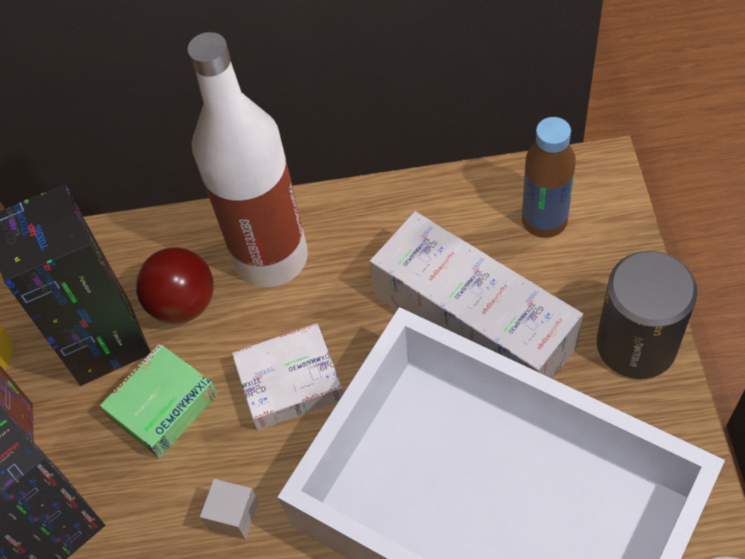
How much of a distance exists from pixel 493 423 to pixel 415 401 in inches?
2.92

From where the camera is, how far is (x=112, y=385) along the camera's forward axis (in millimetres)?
1021

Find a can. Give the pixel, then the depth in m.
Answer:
(645, 314), 0.891 m

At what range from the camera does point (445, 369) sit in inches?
38.34

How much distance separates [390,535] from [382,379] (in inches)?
5.30

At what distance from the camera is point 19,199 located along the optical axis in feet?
4.491

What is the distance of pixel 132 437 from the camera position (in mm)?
992

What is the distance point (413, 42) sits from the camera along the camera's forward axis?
1214 millimetres

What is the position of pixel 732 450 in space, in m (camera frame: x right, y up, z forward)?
(0.629, -0.299, 1.872)

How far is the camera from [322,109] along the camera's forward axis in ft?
4.242

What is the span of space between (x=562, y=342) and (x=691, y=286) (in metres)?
0.119

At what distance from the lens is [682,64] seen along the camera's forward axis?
2326 millimetres

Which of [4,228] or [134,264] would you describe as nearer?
[4,228]

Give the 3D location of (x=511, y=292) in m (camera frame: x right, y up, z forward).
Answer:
(0.124, -0.011, 0.962)

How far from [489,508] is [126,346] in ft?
1.203

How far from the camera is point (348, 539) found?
0.859 meters

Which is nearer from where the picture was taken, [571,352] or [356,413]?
[356,413]

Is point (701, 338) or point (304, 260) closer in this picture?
point (304, 260)
